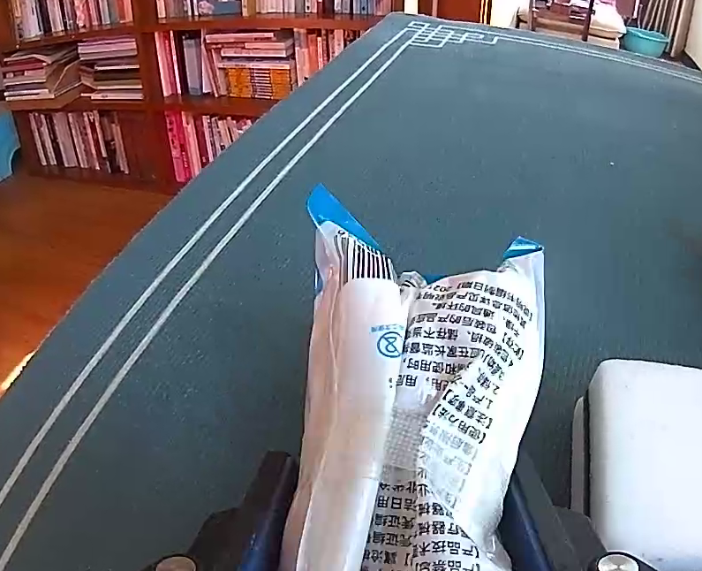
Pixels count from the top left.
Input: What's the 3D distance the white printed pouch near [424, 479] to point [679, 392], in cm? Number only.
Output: 8.6
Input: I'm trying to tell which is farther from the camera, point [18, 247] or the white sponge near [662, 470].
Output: point [18, 247]
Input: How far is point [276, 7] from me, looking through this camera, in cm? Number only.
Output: 128.5
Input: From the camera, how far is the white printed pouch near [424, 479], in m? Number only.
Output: 0.087
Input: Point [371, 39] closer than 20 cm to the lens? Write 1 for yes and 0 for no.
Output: 0
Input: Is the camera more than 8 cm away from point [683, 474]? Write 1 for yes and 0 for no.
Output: 1
